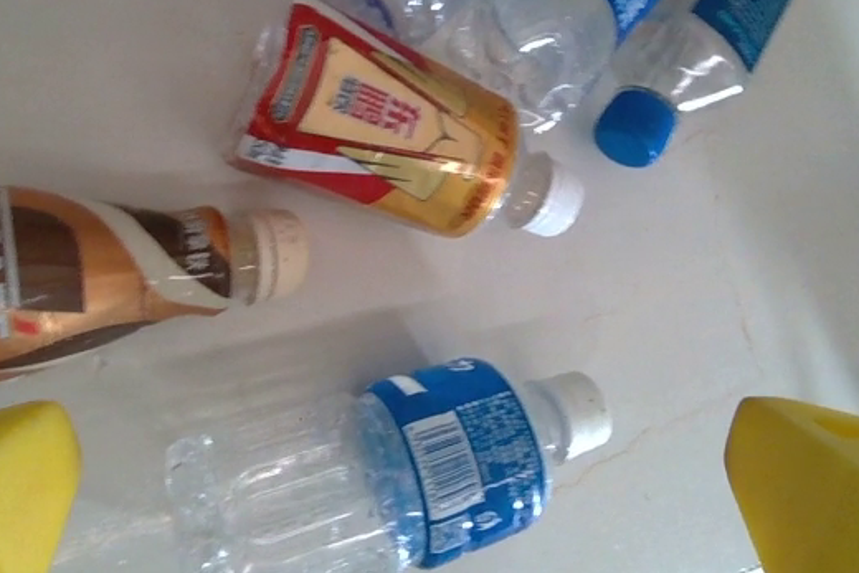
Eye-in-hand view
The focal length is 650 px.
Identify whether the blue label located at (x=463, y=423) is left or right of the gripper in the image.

right

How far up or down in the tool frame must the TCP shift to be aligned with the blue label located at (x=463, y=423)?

down 8.8 cm

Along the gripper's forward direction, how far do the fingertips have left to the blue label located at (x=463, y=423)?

8.9 cm

